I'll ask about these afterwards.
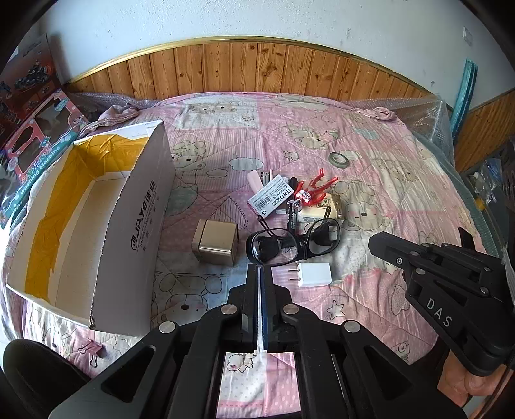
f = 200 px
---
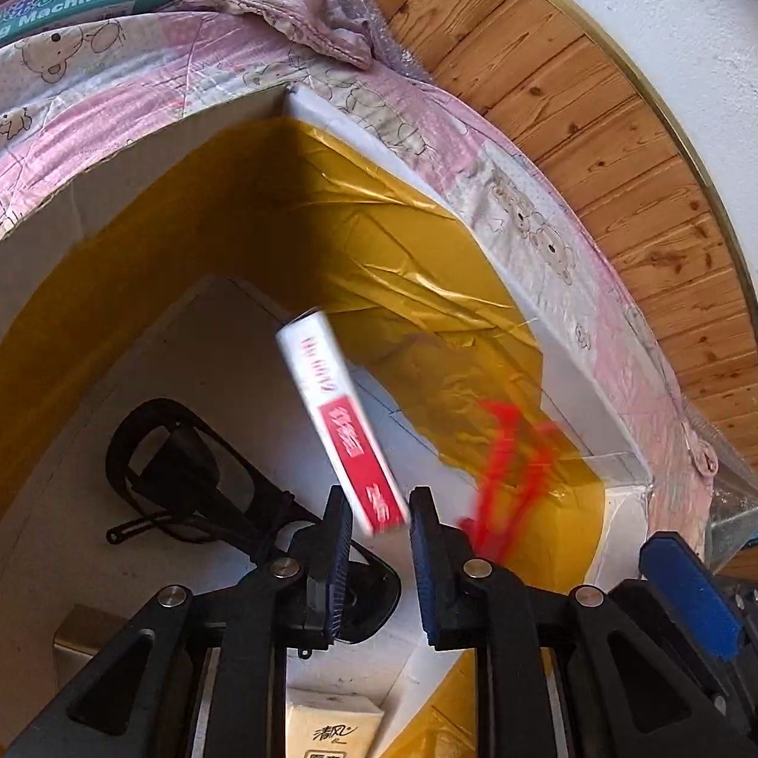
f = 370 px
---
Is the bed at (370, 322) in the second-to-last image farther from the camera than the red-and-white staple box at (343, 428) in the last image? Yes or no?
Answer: Yes.
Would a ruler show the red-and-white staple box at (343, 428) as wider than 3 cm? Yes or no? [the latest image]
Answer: No.
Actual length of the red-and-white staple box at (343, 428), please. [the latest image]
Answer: 6.0 cm.
